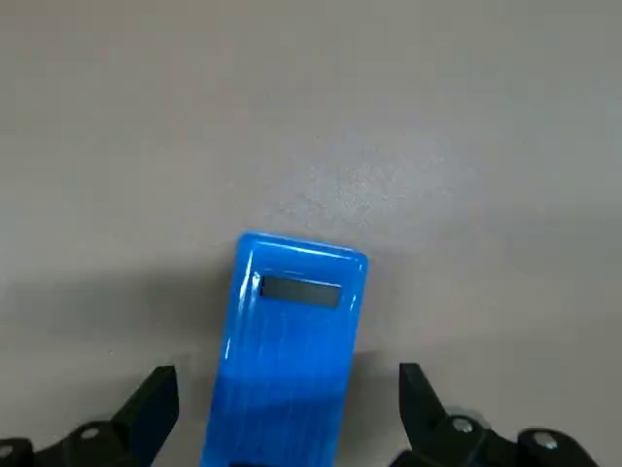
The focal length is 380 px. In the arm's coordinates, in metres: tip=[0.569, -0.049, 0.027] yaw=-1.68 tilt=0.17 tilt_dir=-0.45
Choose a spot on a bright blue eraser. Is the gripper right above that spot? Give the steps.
Bright blue eraser: pixel (293, 341)
Spot straight below the gripper: (291, 367)
Offset right in the picture: about 0.000 m
Offset up in the picture: about 0.014 m
Picture right, in the arm's axes = (cos(yaw), sin(yaw)) = (cos(-1.68), sin(-1.68)) = (-0.109, -0.994)
Picture up, in the arm's axes = (-sin(yaw), cos(yaw)) = (0.994, -0.109)
Move = offset right * picture right + offset up * picture up = 0.000 * (-0.109, -0.994) + 0.014 * (0.994, -0.109) = (0.014, -0.002) m
New position = tip + move = (0.569, -0.049) + (0.014, -0.002) = (0.583, -0.051) m
Length of the move = sqrt(0.014^2 + (-0.002)^2) = 0.014 m
Lined up (within 0.02 m)? 0.014 < 0.02, so yes
